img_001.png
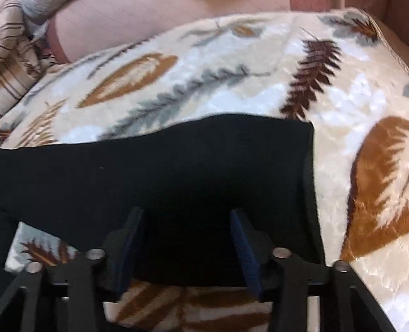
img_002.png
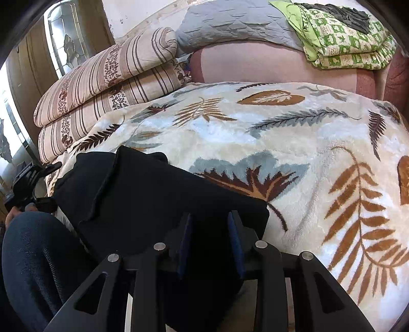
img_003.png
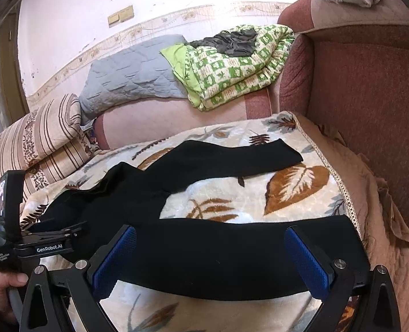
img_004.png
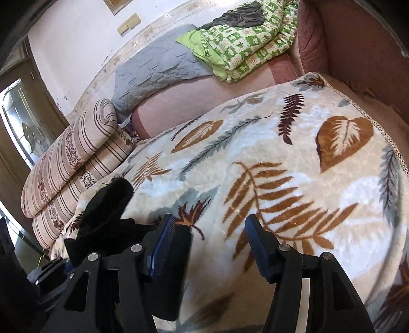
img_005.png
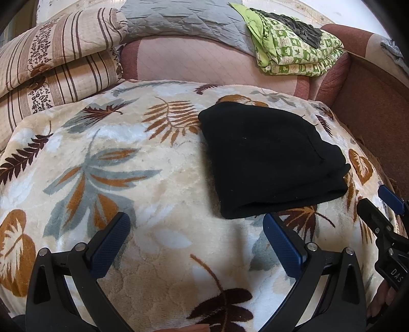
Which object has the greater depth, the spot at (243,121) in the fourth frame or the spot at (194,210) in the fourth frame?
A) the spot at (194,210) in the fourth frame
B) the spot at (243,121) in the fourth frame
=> B
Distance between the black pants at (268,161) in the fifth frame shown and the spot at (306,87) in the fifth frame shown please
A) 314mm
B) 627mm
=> B
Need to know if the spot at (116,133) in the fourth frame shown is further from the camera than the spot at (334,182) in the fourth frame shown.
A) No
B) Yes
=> B
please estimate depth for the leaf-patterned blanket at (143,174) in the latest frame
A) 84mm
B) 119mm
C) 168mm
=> C
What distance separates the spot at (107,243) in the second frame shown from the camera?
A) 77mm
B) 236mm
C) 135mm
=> C
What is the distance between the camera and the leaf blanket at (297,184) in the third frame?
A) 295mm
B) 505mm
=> A
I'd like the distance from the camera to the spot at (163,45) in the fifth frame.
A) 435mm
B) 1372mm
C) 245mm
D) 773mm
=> A
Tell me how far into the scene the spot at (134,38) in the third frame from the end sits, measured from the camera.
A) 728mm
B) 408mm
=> A
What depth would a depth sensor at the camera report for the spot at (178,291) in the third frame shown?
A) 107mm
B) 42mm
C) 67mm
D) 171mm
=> D
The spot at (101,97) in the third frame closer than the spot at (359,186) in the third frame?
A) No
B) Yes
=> A
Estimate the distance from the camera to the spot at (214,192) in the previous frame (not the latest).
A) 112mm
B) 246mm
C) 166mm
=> B
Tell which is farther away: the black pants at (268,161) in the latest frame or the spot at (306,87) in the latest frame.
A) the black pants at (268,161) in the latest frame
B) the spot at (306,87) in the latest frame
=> B
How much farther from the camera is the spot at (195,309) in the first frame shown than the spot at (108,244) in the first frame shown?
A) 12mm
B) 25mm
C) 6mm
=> B
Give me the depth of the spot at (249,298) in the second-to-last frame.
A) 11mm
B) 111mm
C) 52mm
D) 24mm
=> B
